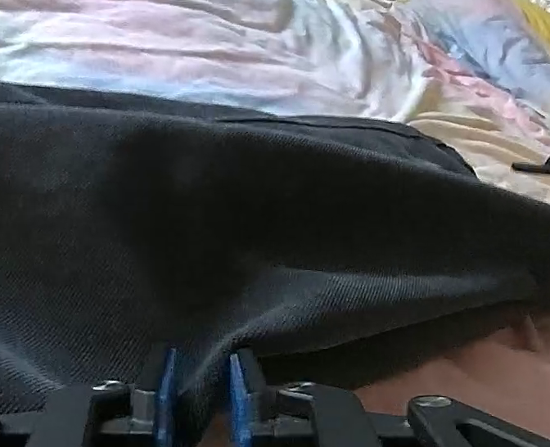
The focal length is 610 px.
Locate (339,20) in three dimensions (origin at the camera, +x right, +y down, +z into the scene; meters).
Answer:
(0.103, -0.310, 0.905)

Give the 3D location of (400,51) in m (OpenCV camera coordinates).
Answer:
(0.201, -0.267, 0.923)

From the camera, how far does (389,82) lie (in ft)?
2.54

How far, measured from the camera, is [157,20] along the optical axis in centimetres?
58.1

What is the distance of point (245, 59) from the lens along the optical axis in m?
0.60

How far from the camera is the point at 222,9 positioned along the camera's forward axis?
0.69 m

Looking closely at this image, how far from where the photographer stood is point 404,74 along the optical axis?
0.84 meters

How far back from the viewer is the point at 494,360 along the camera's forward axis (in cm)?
30.1

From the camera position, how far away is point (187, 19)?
0.62 meters

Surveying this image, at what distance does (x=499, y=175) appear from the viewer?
0.66 meters

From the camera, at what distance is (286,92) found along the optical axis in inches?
22.69

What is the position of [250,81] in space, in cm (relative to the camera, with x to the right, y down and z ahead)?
(-2.1, -13.1, 55.4)
